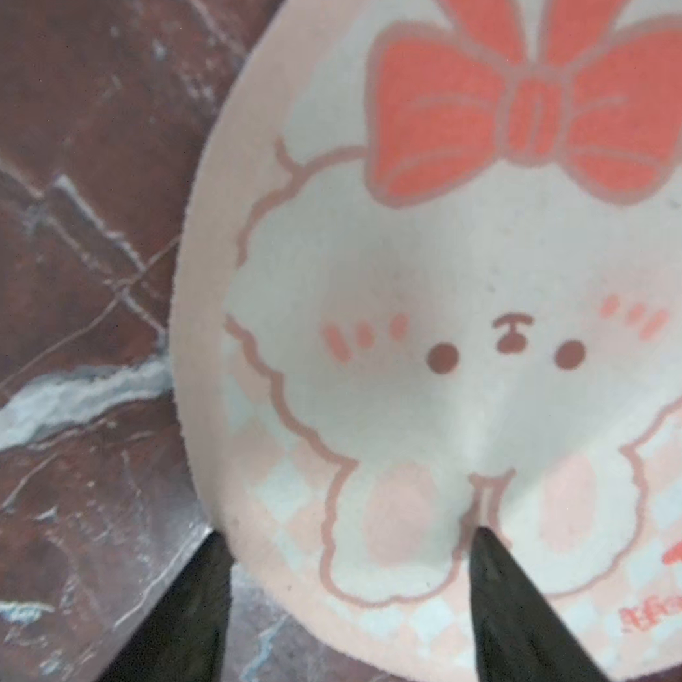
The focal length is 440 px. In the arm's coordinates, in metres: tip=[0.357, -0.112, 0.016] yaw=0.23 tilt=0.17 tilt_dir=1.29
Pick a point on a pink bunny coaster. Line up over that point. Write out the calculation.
Pink bunny coaster: pixel (581, 291)
Where the gripper would land: (348, 547)
Gap right in the image ≈ 0.042 m
Gap up in the image ≈ 0.055 m
Image right, in the arm's axes = (cos(yaw), sin(yaw)) = (cos(0.23), sin(0.23)) = (0.974, 0.228)
Image up, in the arm's axes = (-sin(yaw), cos(yaw)) = (-0.228, 0.974)
Move = gap right × image right + gap up × image up = 0.042 × (0.974, 0.228) + 0.055 × (-0.228, 0.974) = (0.028, 0.063) m
Target = tip + move = (0.357, -0.112) + (0.028, 0.063) = (0.385, -0.049) m
Distance to move = √(0.028² + 0.063²) = 0.069 m
Lined up before moving (within 0.02 m)? 0.069 ≥ 0.02, so no
